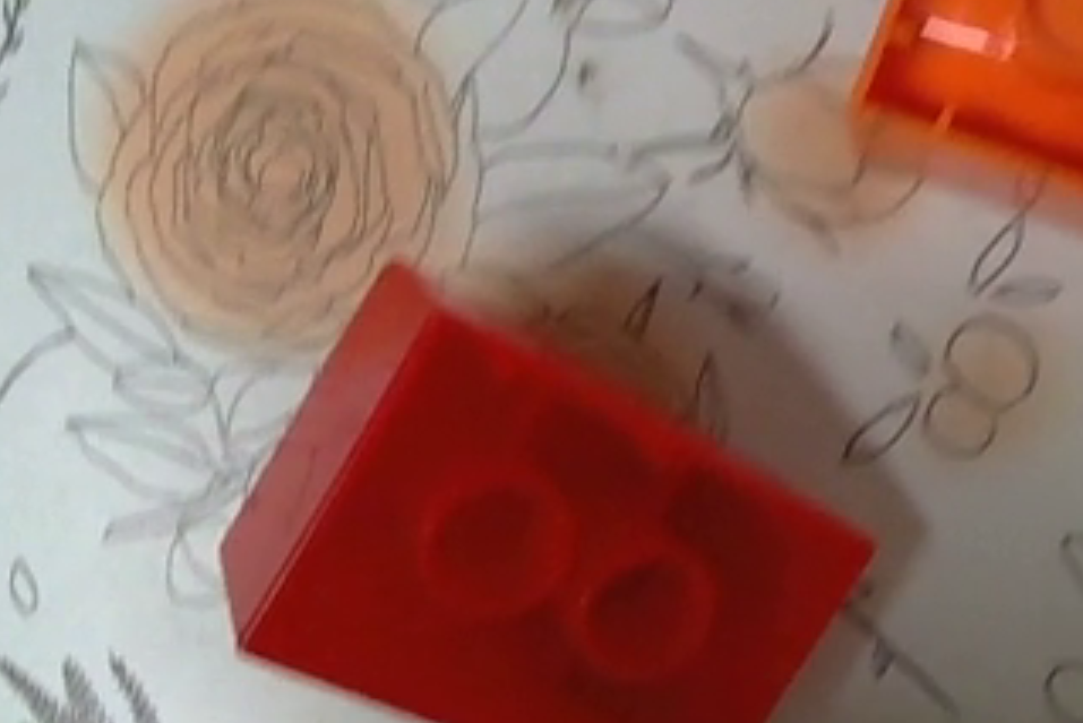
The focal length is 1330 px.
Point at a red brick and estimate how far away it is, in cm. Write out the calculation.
Position in the image: (541, 561)
Endpoints: (285, 436), (772, 706)
Apparent size = sqrt((772 - 285)**2 + (706 - 436)**2) = 557 px
Actual size ~ 5.0 cm
Depth = focal length * actual size / apparent size = 1330 * 5.0 / 557 = 11.9 cm
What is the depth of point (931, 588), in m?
0.127
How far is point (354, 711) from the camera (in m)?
0.138
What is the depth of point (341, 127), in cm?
13.8
